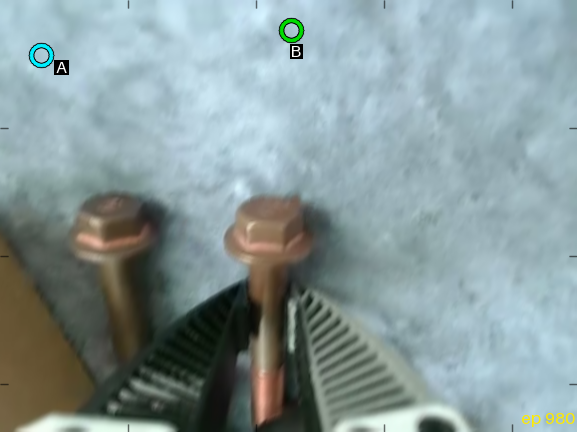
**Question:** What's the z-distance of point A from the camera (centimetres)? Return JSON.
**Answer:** {"value_cm": 10.7}

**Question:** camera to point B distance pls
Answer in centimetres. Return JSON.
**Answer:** {"value_cm": 10.1}

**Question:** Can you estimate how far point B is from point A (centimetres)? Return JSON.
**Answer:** {"value_cm": 6.0}

